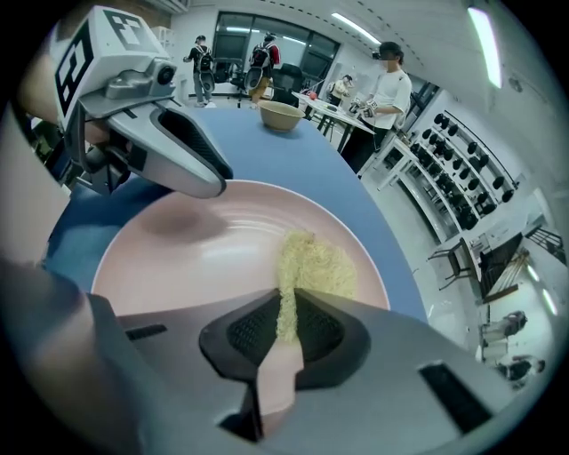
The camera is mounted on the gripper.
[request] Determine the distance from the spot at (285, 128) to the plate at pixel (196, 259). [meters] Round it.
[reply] Just about 0.32 m.
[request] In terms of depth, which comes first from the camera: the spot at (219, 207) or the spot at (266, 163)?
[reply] Looks like the spot at (219, 207).
